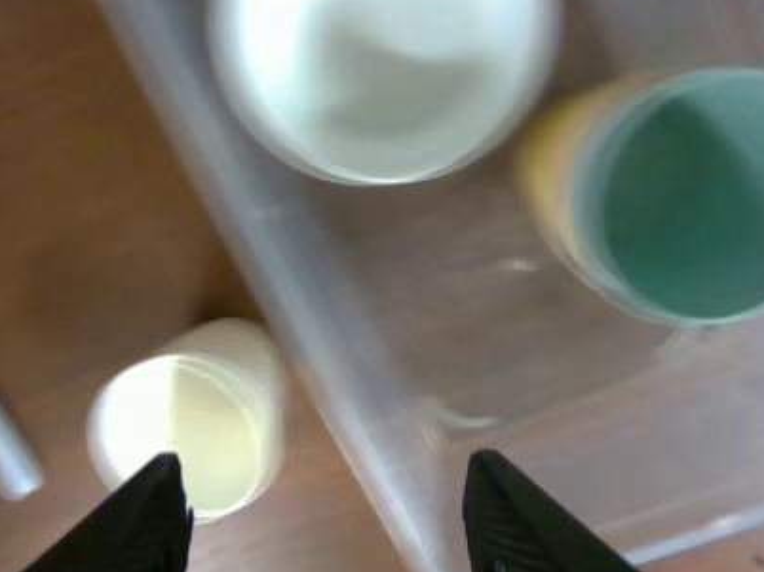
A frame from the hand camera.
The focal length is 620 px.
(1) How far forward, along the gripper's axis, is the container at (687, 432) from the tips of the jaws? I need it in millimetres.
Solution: 186
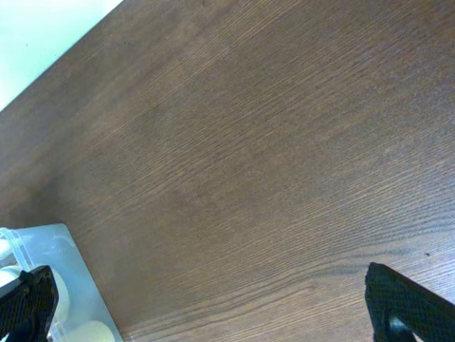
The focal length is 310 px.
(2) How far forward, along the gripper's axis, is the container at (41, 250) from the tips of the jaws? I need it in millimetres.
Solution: 233
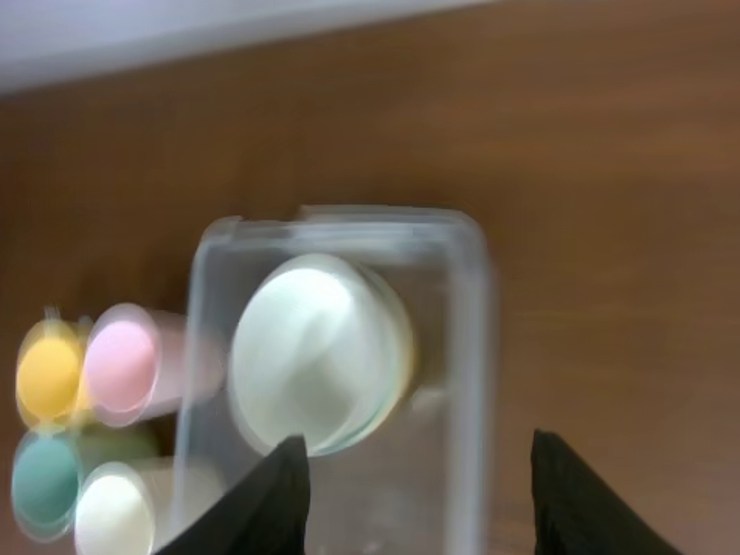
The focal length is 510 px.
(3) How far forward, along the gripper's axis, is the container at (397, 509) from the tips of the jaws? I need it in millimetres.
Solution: 176
